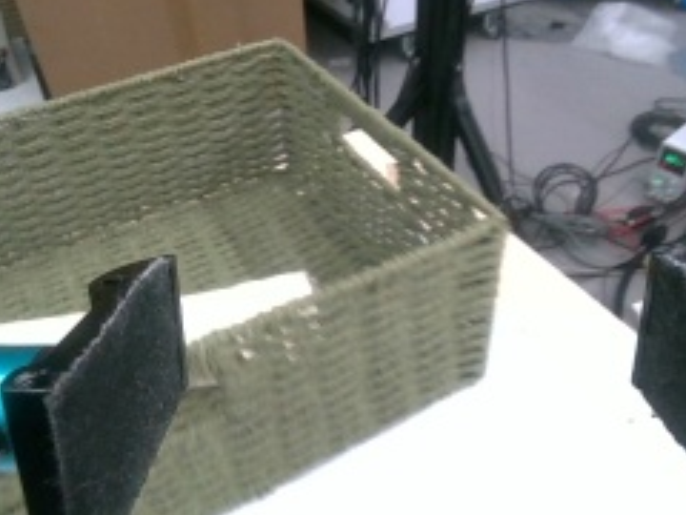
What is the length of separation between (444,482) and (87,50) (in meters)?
1.663

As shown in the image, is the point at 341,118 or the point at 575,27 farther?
the point at 575,27

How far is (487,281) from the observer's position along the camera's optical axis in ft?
1.042

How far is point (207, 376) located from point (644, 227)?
138.5 centimetres

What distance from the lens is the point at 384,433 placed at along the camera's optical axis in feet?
1.153

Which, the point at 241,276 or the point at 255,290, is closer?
the point at 255,290

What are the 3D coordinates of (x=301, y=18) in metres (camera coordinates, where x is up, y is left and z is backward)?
(0.719, 0.124, -1.885)

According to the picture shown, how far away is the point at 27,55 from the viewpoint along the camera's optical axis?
6.616 ft

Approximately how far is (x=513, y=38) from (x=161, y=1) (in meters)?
1.276

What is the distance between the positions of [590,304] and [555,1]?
2425mm

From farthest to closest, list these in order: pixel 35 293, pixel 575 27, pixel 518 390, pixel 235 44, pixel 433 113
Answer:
pixel 575 27, pixel 235 44, pixel 433 113, pixel 35 293, pixel 518 390

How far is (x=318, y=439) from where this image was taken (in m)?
0.324

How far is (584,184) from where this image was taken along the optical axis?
1.459 metres

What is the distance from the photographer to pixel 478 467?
13.10 inches

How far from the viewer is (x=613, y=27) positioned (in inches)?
86.86

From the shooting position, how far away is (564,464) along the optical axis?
33.2cm

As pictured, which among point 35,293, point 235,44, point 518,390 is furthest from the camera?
point 235,44

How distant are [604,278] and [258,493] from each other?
47.54 inches

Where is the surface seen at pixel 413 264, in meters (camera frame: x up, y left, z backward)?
(-0.003, -0.032, -0.283)

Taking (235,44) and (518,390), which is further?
(235,44)

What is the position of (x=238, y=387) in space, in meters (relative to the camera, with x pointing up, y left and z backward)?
(-0.057, 0.046, -0.272)

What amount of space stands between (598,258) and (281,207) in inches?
43.47

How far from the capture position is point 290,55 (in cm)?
45.8
